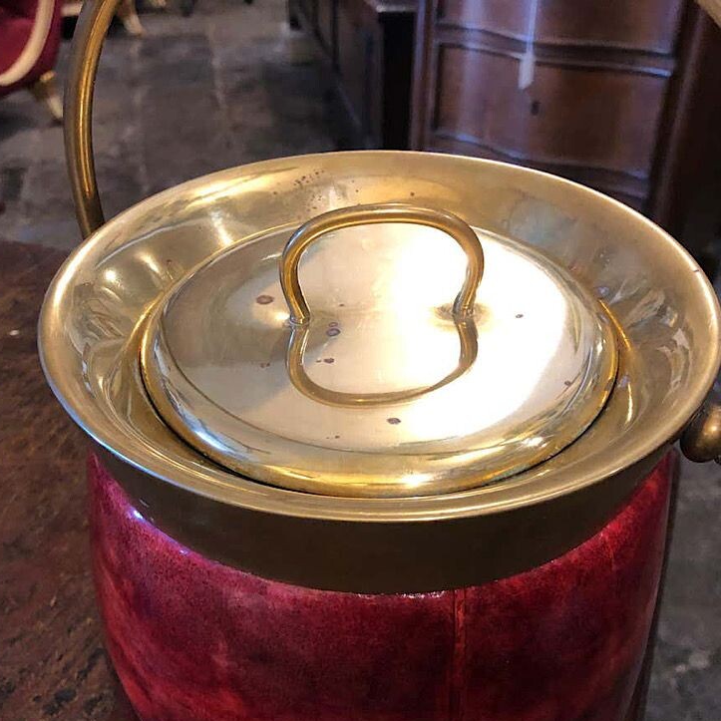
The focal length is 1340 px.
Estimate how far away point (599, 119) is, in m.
2.278
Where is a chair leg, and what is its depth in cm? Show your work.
Position in the image: (48, 95)
Edges: (40, 75), (60, 124)
Size in the image = sqrt((60 - 40)^2 + (124 - 75)^2) = 53 px
Real size: about 13.8 cm
Distance from the camera = focal length * real size / size in the image = 1340 * 13.8 / 53 = 348.9 cm
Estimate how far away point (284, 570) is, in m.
1.002
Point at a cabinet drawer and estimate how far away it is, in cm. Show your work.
Position in the image: (548, 112)
Edges: (433, 92), (656, 128)
Size in the image = sqrt((656 - 433)^2 + (128 - 92)^2) = 226 px
Real size: about 39.2 cm
Distance from the camera = focal length * real size / size in the image = 1340 * 39.2 / 226 = 232.4 cm
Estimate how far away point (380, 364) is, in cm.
107.9
